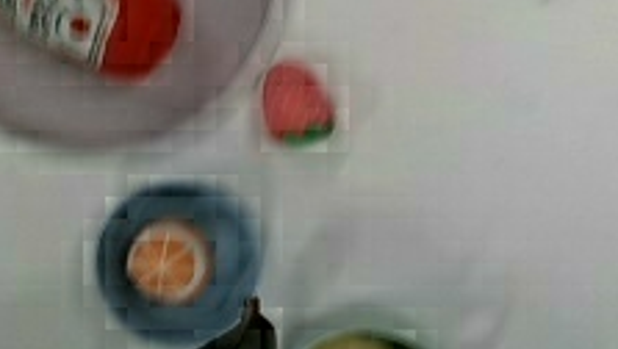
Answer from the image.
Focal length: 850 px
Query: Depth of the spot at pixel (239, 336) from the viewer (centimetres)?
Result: Roughly 14.3 centimeters.
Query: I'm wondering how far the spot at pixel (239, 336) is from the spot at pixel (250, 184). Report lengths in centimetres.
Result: Roughly 41.8 centimeters.
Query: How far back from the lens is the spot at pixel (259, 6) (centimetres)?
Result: Roughly 56.0 centimeters.
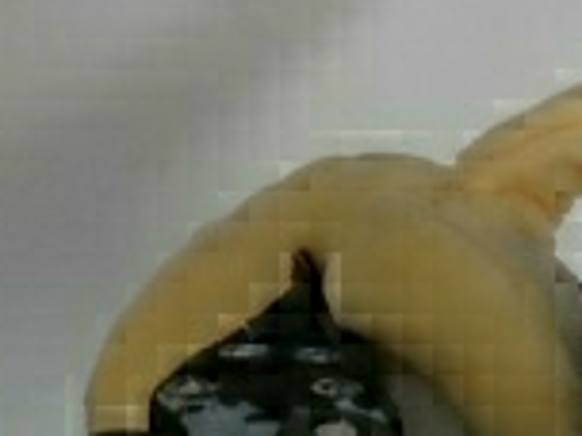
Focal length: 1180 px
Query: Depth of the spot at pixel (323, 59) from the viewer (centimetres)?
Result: Roughly 28.6 centimeters.
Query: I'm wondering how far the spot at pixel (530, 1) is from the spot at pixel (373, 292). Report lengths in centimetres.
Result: Roughly 15.0 centimeters.
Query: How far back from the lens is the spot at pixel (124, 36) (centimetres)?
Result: Roughly 28.5 centimeters.
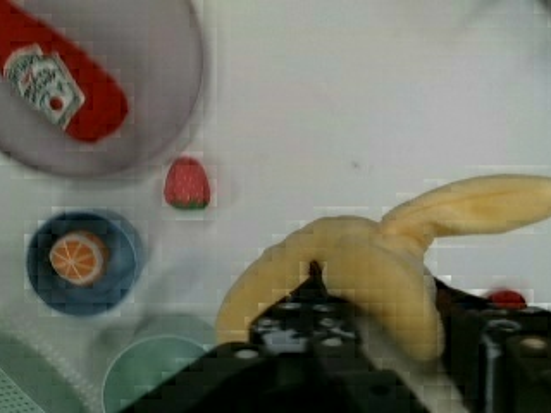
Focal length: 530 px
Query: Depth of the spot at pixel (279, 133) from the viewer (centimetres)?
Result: Roughly 54.9 centimeters.
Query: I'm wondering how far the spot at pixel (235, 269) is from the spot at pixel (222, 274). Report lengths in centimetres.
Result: Roughly 1.4 centimeters.
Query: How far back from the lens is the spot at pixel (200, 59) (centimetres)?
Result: Roughly 54.4 centimeters.
